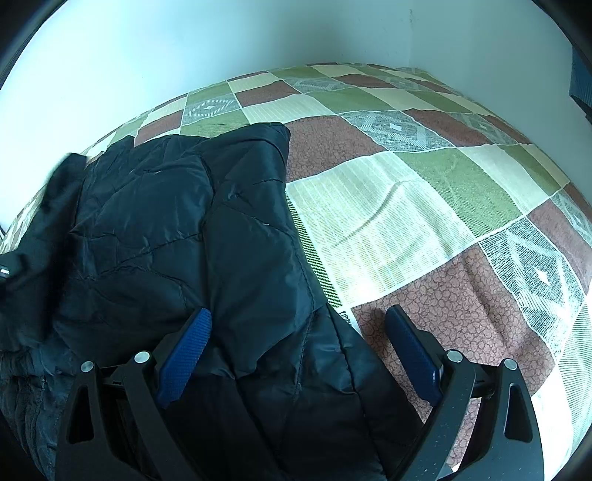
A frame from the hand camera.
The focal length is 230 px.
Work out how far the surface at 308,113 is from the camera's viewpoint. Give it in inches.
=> 9.8 inches
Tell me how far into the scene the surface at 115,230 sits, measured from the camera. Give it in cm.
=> 12.5 centimeters
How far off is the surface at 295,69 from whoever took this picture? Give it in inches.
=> 16.5 inches
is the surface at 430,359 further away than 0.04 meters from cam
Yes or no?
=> Yes
